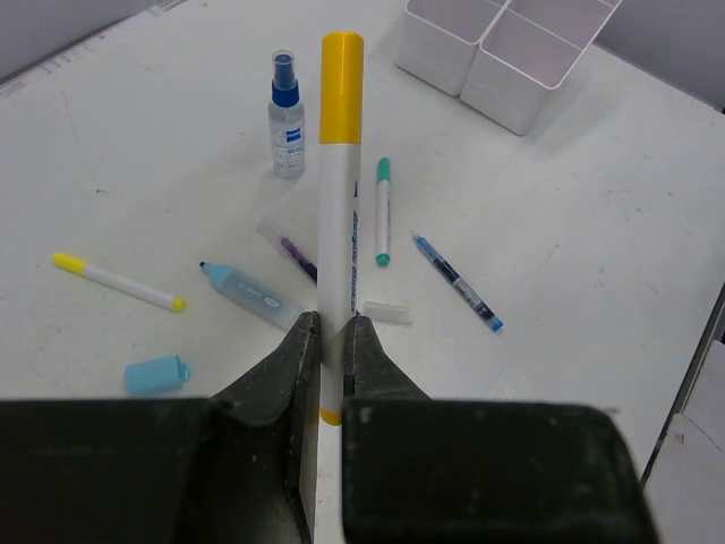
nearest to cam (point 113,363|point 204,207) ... Point 113,363
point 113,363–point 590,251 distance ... 45.3 cm
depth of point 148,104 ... 47.9 cm
